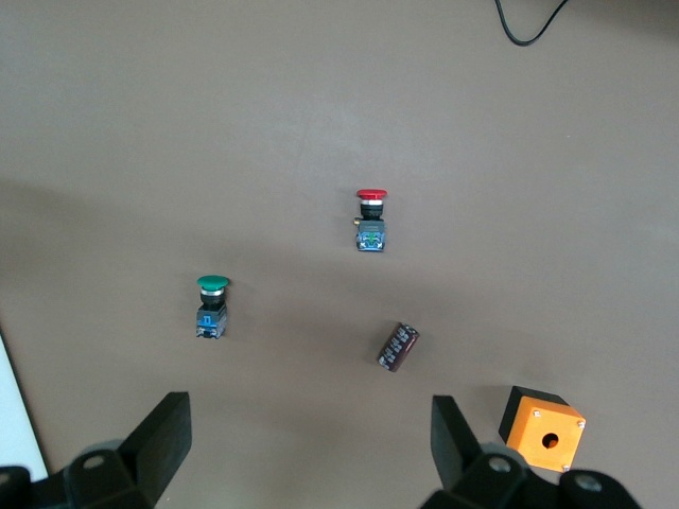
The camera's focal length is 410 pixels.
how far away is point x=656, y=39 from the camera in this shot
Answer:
0.509 m
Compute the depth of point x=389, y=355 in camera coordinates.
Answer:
0.549 m
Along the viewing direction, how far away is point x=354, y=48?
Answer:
0.516 m
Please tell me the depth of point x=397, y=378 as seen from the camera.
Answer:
0.579 m
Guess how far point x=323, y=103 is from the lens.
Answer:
0.526 m
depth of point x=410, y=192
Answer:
0.541 m
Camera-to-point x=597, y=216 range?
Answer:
0.542 m
